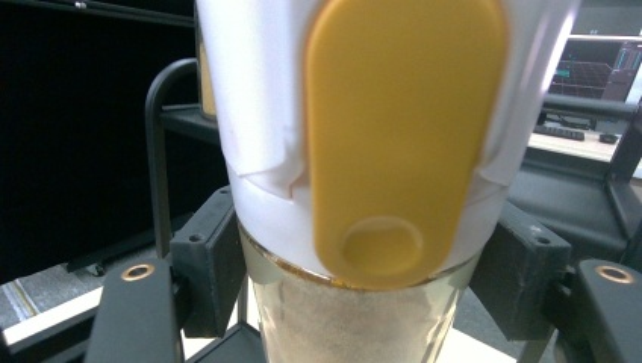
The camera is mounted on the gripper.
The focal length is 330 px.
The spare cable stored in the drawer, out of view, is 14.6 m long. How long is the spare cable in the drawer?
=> The spare cable in the drawer is 14.6 m long.
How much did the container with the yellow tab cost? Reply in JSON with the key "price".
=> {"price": "can't tell from the photo"}
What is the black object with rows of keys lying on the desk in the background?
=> It is a computer keyboard.
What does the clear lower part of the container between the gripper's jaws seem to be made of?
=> Clear glass or plastic
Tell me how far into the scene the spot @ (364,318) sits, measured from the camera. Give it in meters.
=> about 0.065 m
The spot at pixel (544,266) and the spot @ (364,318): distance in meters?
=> about 0.041 m
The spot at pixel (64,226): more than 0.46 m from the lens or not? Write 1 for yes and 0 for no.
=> 1
